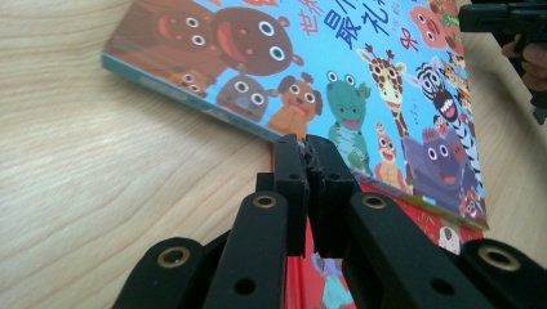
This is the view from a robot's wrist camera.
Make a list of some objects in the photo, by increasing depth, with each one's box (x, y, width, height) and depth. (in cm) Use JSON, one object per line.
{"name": "red children's book", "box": [285, 198, 197, 111], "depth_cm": 13.0}
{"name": "blue children's book", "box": [102, 0, 386, 229], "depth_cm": 19.7}

